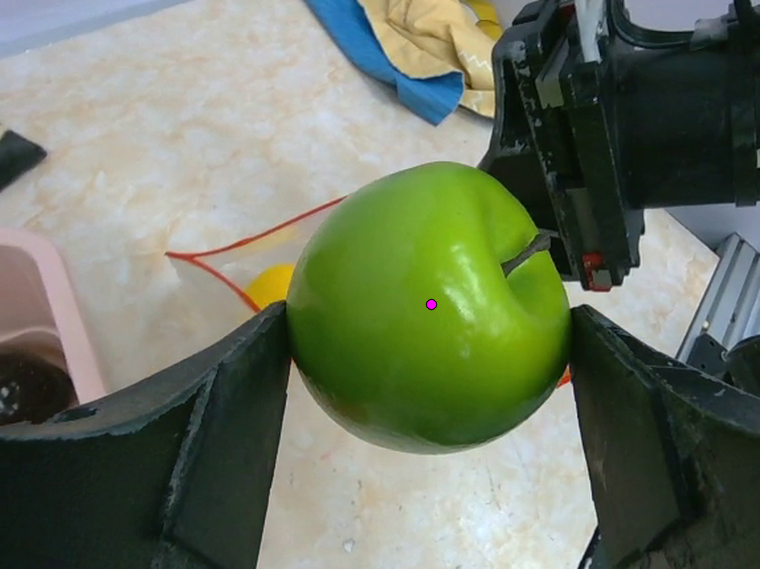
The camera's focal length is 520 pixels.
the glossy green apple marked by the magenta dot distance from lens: 10.9 cm.
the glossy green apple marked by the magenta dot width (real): 7.0 cm.
